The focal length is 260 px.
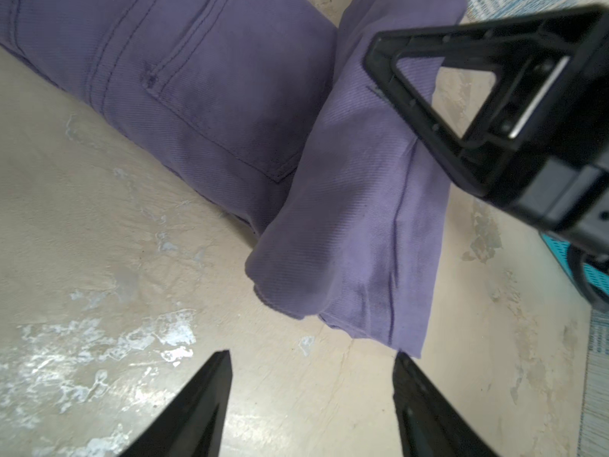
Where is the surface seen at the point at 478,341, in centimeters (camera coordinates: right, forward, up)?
(25.4, 36.8, -15.4)

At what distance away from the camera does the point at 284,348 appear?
229mm

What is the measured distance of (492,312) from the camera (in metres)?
0.391

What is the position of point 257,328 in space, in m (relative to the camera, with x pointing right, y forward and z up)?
(-0.039, 0.218, -0.078)

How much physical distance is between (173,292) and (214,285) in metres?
0.028

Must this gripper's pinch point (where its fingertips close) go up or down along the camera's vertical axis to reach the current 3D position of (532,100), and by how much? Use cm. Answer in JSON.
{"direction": "up", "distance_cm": 9.7}

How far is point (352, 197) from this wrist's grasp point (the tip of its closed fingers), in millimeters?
79

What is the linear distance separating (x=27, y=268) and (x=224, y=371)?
15.2cm

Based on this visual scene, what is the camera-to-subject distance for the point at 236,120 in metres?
0.198

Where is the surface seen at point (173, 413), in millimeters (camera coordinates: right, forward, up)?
(-34, 68, -45)

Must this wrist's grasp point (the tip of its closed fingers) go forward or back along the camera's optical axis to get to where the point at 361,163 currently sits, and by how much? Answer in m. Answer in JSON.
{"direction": "forward", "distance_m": 0.041}

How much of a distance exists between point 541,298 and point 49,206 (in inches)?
27.42

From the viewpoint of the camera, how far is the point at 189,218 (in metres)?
0.198

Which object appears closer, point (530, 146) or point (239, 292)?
point (530, 146)

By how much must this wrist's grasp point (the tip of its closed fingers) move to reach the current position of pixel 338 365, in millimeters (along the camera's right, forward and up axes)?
(31, 159, -77)

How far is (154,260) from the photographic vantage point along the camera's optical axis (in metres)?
0.187

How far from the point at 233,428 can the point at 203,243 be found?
0.450ft

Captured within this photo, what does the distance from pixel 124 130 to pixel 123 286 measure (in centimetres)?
9.9

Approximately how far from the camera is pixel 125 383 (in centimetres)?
17.6

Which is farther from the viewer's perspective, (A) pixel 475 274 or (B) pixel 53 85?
(A) pixel 475 274

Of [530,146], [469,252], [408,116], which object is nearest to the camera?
[530,146]

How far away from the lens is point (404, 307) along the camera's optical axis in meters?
0.279

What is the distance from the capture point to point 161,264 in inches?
7.43

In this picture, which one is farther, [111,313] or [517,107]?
[111,313]

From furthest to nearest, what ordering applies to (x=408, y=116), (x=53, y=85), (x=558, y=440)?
(x=558, y=440)
(x=53, y=85)
(x=408, y=116)

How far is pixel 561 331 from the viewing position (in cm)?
50.8

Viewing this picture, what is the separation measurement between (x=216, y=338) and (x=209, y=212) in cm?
9.2
